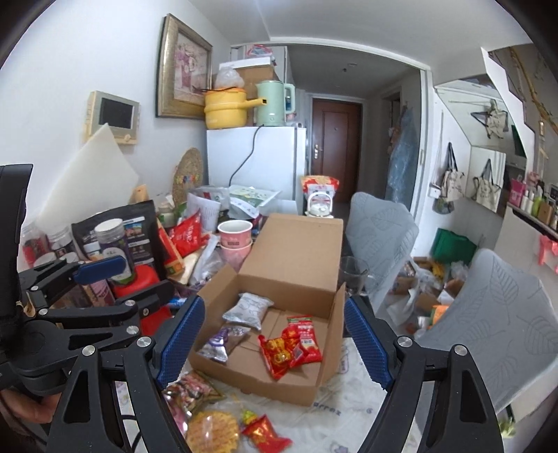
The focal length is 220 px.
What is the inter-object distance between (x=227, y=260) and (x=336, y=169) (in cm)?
362.6

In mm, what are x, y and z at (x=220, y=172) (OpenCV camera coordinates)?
(-284, -340, 1059)

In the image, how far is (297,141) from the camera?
0.961 meters

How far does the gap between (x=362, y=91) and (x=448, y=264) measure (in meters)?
2.672

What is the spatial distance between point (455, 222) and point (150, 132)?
2.470 meters

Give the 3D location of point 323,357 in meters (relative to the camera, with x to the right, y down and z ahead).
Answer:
(0.090, 0.219, 0.344)

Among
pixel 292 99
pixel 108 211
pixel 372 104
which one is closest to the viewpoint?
pixel 108 211

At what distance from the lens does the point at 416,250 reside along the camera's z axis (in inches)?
71.19

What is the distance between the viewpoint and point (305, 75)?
2.127 metres

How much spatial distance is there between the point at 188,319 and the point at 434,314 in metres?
1.490

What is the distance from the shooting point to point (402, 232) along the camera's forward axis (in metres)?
0.557

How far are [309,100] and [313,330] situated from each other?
379.1 cm

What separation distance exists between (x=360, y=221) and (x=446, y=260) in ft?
5.046

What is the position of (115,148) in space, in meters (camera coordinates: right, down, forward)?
(-0.474, -0.267, 0.471)

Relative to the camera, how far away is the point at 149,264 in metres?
0.451

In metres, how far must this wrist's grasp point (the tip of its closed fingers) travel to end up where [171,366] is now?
0.077

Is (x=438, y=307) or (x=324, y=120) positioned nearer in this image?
(x=438, y=307)

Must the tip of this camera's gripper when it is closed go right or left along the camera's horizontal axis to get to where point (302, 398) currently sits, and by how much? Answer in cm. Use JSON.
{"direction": "right", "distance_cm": 4.2}

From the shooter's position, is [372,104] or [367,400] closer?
[367,400]

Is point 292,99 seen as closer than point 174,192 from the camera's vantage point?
No

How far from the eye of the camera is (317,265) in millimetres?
498

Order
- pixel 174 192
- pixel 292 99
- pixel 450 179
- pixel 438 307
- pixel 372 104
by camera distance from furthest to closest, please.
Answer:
pixel 372 104, pixel 450 179, pixel 438 307, pixel 292 99, pixel 174 192

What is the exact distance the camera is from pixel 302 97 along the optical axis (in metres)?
3.044

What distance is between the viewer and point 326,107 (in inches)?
127.10

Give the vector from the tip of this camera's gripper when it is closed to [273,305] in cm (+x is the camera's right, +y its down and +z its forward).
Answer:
(-0.3, 12.8, 37.4)

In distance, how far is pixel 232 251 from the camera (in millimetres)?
517

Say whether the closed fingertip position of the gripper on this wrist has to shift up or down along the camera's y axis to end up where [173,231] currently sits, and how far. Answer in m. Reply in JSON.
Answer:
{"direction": "up", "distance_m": 0.057}
